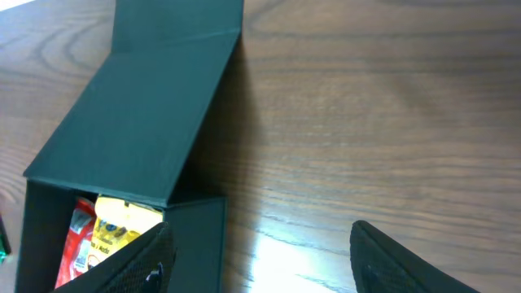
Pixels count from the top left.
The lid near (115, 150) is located 19 cm from the end effector's fingertips.
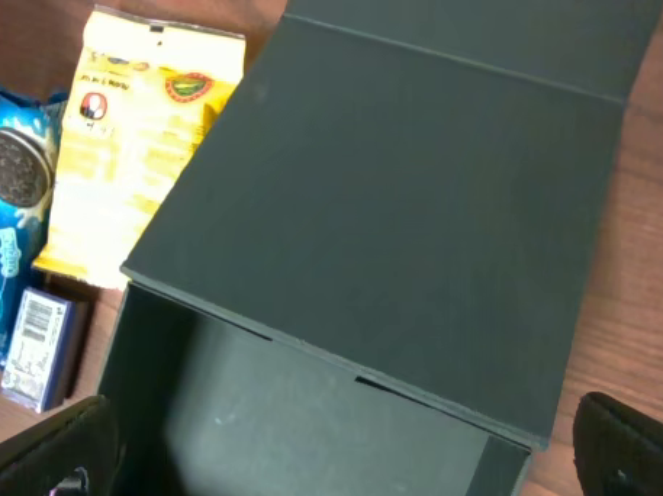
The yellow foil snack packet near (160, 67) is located 26 cm from the end effector's fingertips.
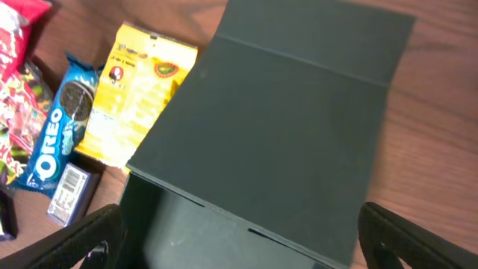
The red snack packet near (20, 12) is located 41 cm from the end effector's fingertips.
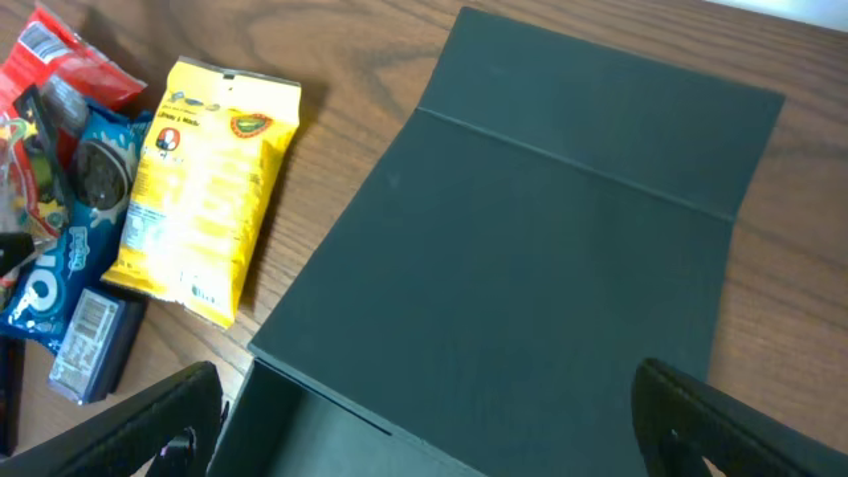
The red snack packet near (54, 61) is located 39 cm from the end effector's fingertips.
